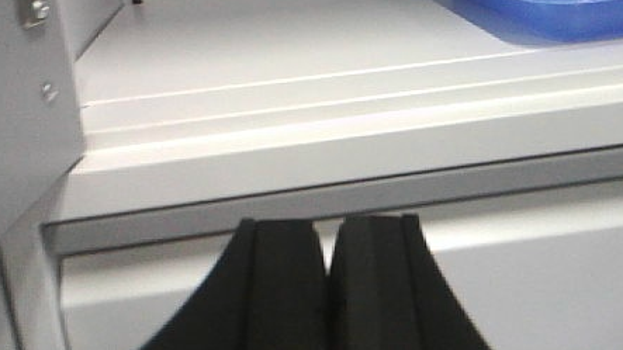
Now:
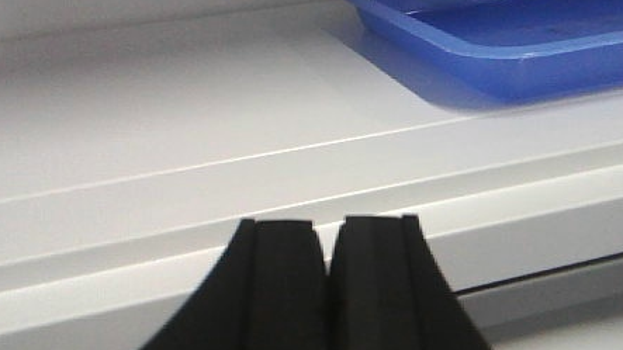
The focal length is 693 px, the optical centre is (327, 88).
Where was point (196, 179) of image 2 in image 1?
[325, 82]
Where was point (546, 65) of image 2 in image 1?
[594, 11]
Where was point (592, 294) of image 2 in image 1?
[611, 171]
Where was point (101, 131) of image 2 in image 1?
[252, 56]
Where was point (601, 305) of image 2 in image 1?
[620, 183]
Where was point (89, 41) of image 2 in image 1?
[229, 0]
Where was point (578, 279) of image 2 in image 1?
[600, 158]
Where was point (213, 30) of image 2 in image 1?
out of view
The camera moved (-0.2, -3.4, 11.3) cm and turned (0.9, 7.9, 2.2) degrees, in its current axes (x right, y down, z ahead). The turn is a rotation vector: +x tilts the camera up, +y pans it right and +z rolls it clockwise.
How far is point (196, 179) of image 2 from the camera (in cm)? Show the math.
Match in image 1: (325, 82)
Lens distortion: small
With the camera's turn undone = (325, 82) rotated by (-0.9, -7.9, -2.2) degrees = (229, 95)
Disparity in y = 95 - 179 = -84 px
Pixels from centre = 95 - 88 = 7 px
Depth = (focal length * move down - pixels from centre * move ahead) / disparity = (693 * (-3.4) - 7 * 11.3) / (-84) = (-2356.2 - 79.1) / (-84) = -2435.3 / (-84) = 29.0 cm
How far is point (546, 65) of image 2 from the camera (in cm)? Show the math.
Match in image 1: (594, 11)
Lens distortion: small
With the camera's turn undone = (594, 11) rotated by (-0.9, -7.9, -2.2) degrees = (486, 17)
Disparity in x = 486 - 546 = -60 px
Pixels from centre = 486 - 327 = 159 px
Depth = (focal length * move right - pixels from centre * move ahead) / disparity = (693 * (-0.2) - 159 * 11.3) / (-60) = (-138.6 - 1796.7) / (-60) = -1935.3 / (-60) = 32.3 cm
